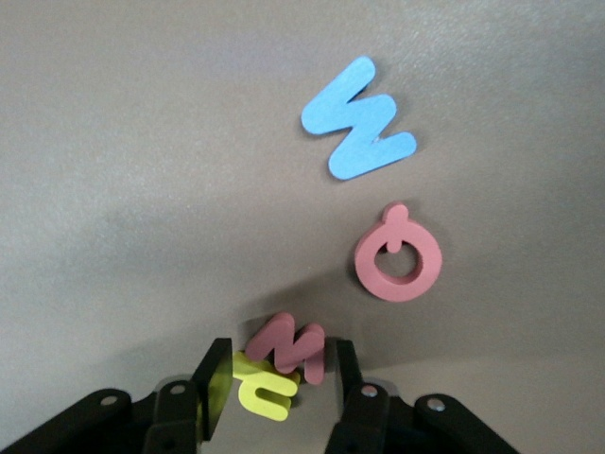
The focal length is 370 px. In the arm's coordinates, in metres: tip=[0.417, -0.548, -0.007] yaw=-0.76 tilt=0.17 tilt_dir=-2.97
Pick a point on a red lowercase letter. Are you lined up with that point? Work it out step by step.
Red lowercase letter: pixel (287, 348)
Spot straight below the gripper: (282, 369)
Gap right in the picture ≈ 0.004 m
Gap up in the picture ≈ 0.015 m
Picture right, in the arm's axes = (cos(yaw), sin(yaw)) = (cos(-0.76), sin(-0.76)) = (0.725, -0.689)
Picture up, in the arm's axes = (-sin(yaw), cos(yaw)) = (0.689, 0.725)
Move = gap right × picture right + gap up × picture up = 0.004 × (0.725, -0.689) + 0.015 × (0.689, 0.725) = (0.013, 0.008) m
Target = tip + move = (0.417, -0.548) + (0.013, 0.008) = (0.430, -0.540) m
Length of the move = √(0.013² + 0.008²) = 0.015 m
Lined up (within 0.02 m)? 0.015 < 0.02, so yes
